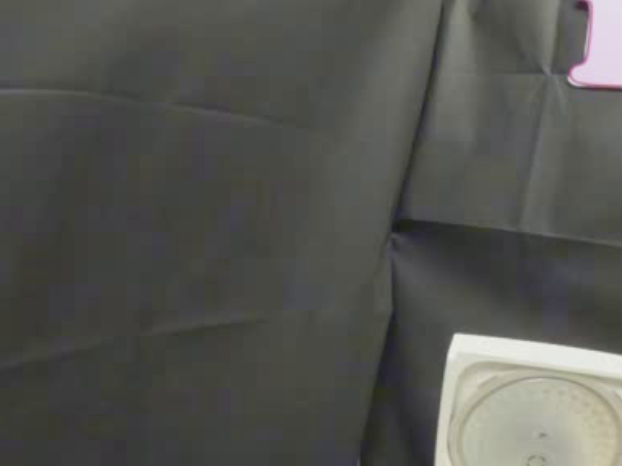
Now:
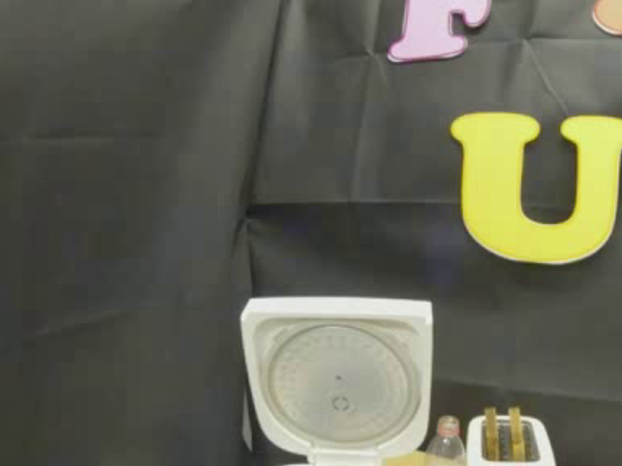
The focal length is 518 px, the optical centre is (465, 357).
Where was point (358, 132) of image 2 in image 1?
[532, 156]
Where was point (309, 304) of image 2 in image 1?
[527, 350]
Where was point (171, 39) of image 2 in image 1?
[335, 24]
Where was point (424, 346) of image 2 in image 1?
out of view
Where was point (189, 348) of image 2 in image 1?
[317, 367]
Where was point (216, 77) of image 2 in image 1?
[378, 74]
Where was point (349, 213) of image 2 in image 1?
[516, 243]
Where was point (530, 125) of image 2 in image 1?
out of view
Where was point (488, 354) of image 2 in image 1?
out of view
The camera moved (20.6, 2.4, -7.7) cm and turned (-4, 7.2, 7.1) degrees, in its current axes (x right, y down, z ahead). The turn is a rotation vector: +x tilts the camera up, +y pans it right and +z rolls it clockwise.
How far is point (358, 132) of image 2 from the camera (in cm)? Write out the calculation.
Match in image 1: (532, 156)
Lens distortion: too large to triangulate
Depth by eye ≈ 111.3 cm
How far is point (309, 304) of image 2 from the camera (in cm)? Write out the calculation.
Match in image 1: (527, 350)
Lens distortion: too large to triangulate
Depth by eye ≈ 67.1 cm
